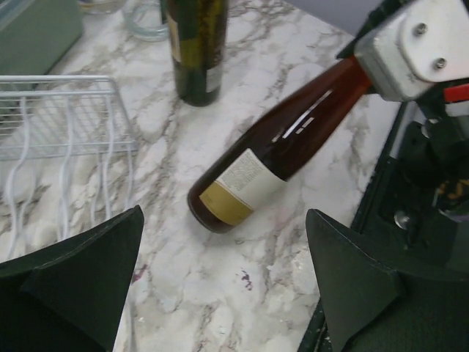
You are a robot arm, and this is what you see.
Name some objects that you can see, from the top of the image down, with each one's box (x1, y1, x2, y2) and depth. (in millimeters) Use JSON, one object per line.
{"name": "clear glass cup", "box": [122, 0, 168, 42], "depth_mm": 522}
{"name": "dark green glass bottle", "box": [166, 0, 228, 106], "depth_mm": 328}
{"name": "white wire rack", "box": [0, 76, 138, 351], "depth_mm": 421}

